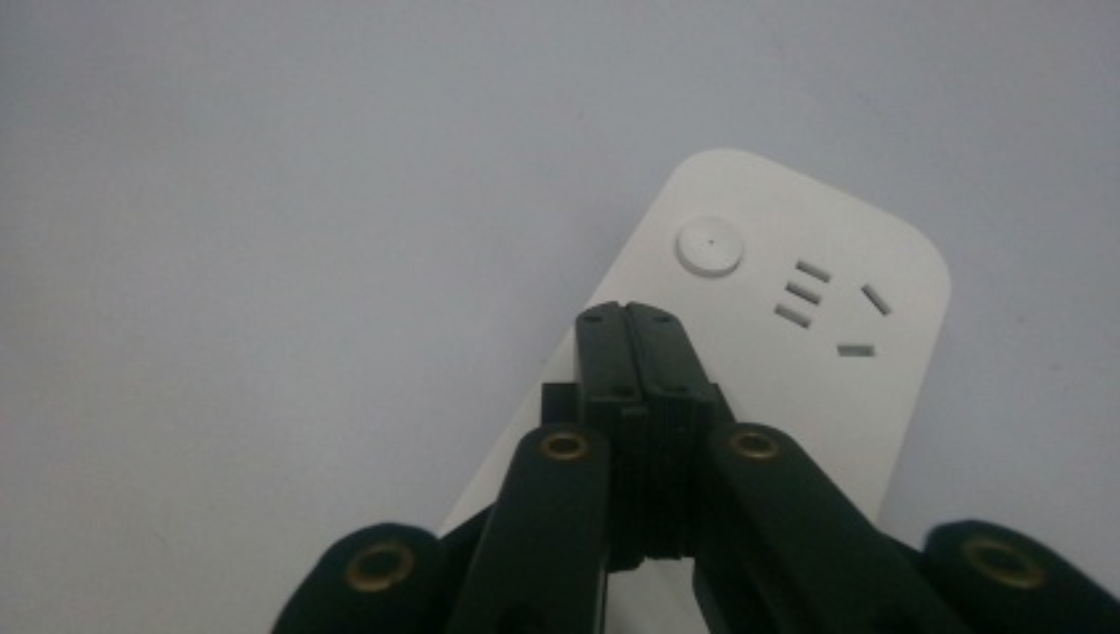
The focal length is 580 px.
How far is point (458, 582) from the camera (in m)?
0.058
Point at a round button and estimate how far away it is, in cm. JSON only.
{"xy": [711, 246], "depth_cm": 12.7}
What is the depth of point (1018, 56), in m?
0.206
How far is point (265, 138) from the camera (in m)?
0.181
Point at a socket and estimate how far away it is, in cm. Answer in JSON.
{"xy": [830, 313], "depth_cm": 12.2}
